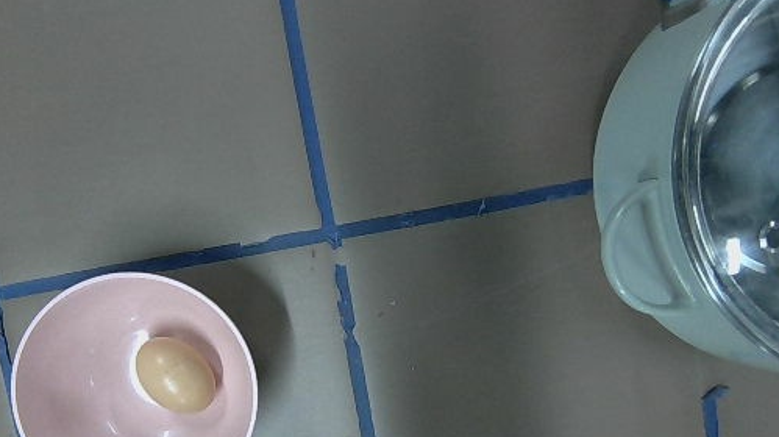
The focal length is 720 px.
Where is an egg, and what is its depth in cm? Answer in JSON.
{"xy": [175, 373], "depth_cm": 46.4}
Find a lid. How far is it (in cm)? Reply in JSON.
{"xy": [757, 163], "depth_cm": 44.9}
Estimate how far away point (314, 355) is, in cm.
50.2
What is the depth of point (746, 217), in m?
0.45
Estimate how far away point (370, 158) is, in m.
0.49
